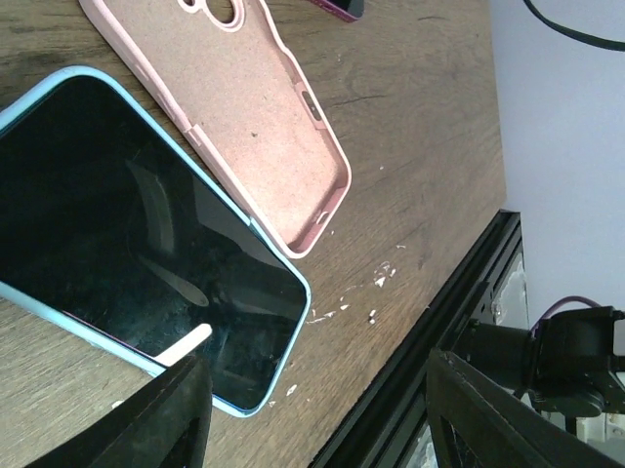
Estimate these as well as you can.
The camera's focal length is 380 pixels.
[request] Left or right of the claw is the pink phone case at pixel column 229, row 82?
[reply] Hmm, left.
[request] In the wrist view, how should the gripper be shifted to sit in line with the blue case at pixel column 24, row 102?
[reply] I'd say 0.087 m to the left and 0.061 m up.
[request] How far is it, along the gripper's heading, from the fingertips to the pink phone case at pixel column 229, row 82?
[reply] That'd be 0.125 m.
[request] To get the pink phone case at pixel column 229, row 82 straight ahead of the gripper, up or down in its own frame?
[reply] To aim directly at the pink phone case at pixel column 229, row 82, the end effector must shift, in its own frame, up.
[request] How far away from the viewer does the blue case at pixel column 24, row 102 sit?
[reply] Its depth is about 0.111 m.
